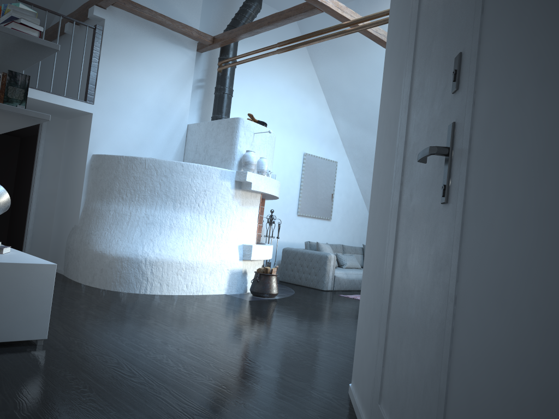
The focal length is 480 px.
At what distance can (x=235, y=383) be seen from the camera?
2.68 metres

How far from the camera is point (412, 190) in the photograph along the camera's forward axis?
1728mm

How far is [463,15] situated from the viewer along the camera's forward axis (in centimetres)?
131

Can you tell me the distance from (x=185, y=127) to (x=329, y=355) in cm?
462

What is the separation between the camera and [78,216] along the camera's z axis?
6186mm

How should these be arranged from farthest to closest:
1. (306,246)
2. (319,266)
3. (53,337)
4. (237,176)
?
(306,246)
(319,266)
(237,176)
(53,337)

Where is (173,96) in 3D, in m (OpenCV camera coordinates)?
(-1.53, -1.64, 7.02)

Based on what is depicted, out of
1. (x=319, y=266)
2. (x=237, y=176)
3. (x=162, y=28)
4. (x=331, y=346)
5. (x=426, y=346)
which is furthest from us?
(x=319, y=266)

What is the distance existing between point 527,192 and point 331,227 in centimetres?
903

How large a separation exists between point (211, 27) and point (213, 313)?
489cm

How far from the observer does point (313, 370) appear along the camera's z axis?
313cm

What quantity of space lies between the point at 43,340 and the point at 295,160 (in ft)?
21.1

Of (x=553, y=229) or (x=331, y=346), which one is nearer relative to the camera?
(x=553, y=229)

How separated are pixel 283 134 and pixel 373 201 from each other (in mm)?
6282

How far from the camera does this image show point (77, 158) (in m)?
6.44

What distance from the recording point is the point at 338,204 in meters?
9.95

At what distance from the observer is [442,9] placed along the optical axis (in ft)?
5.16

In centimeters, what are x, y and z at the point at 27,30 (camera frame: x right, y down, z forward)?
(-153, -109, 294)

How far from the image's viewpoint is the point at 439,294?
1.24 m

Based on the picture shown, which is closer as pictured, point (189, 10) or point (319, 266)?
point (189, 10)

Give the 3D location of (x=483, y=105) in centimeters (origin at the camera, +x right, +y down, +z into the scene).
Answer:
(46, -23, 109)

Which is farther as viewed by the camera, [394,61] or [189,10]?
[189,10]

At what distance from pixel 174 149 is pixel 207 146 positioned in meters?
0.60
